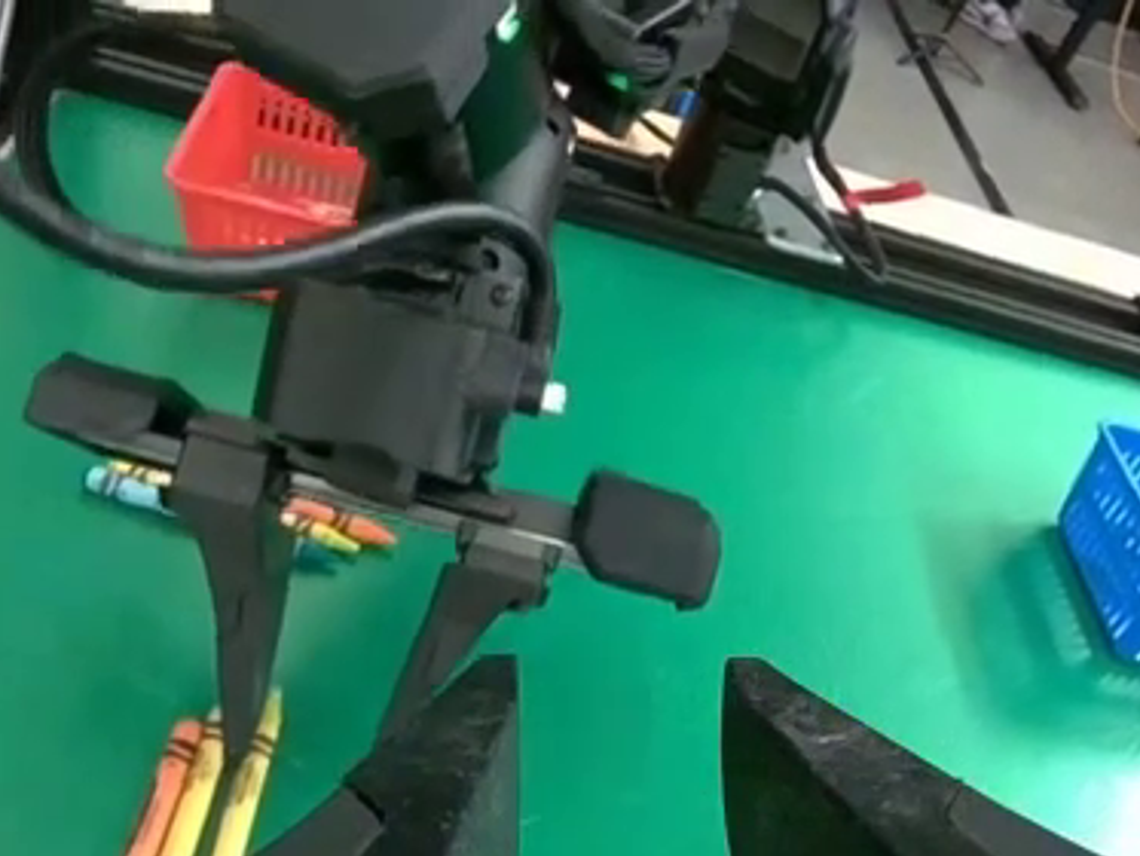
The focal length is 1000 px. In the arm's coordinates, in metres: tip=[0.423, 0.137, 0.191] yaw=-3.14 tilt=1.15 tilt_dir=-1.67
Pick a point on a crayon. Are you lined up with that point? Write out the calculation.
Crayon: at (175, 762)
Spot straight below the gripper: below the image
Error right in the image: about -0.078 m
Error up in the image: about 0.092 m
Image right, in the arm's axes = (cos(yaw), sin(yaw)) = (cos(-3.14), sin(-3.14)) = (-1.000, -0.002)
Image up, in the arm's axes = (-sin(yaw), cos(yaw)) = (0.002, -1.000)
Move = error right * image right + error up * image up = -0.078 * (-1.000, -0.002) + 0.092 * (0.002, -1.000) = (0.078, -0.092) m
New position = tip + move = (0.423, 0.137) + (0.078, -0.092) = (0.501, 0.045) m
Distance to move = sqrt(0.078^2 + (-0.092)^2) = 0.121 m
Lined up (within 0.02 m)? 0.121 >= 0.02, so no
